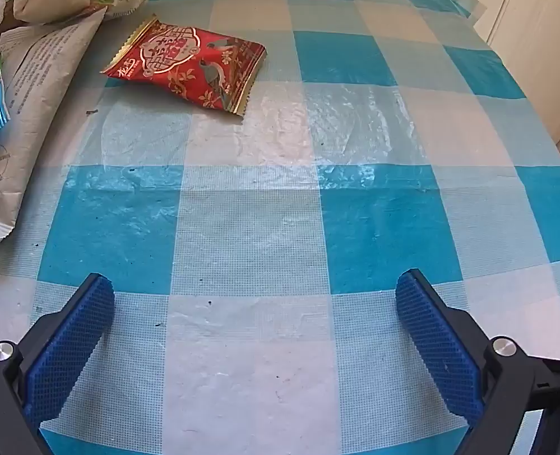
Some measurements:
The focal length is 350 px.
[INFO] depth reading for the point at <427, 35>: 0.210 meters
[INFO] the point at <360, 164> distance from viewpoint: 0.146 meters
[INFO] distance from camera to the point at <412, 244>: 0.129 meters
